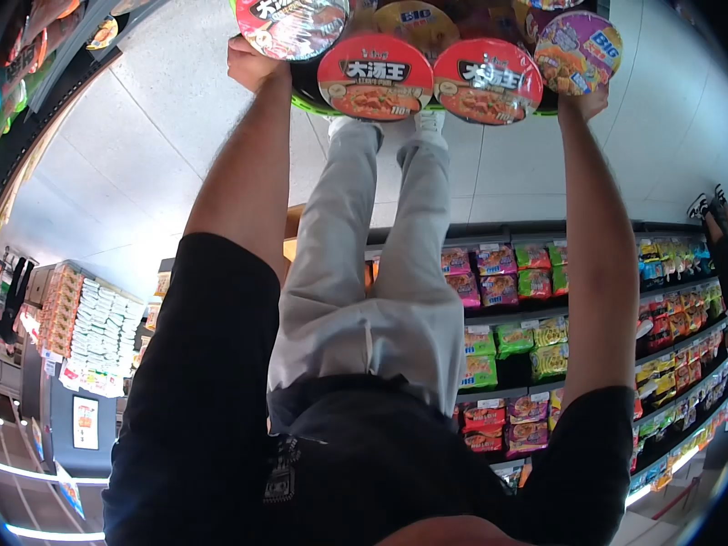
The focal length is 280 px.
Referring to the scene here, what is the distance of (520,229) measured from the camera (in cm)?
134.9

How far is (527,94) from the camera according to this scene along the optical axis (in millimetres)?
256

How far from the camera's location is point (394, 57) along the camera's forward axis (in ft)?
0.840

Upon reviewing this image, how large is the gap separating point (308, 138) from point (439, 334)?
826 mm

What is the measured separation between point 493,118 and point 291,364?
1.666ft

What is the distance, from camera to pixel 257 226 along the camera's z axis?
0.208m

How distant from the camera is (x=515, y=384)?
3.807ft

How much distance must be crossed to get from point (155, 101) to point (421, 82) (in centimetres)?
100.2

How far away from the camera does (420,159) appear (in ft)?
2.474

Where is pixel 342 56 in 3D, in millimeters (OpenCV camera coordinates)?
(-22, -260, 260)

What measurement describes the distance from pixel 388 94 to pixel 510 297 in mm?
1262

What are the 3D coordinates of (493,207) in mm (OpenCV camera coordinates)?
(665, -331, 1294)

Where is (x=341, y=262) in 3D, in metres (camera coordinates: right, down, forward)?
(-0.044, -0.020, 0.543)

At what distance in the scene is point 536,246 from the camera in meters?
1.310

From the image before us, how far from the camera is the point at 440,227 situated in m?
0.625

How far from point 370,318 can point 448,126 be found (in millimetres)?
753

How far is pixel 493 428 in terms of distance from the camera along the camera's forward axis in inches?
42.94
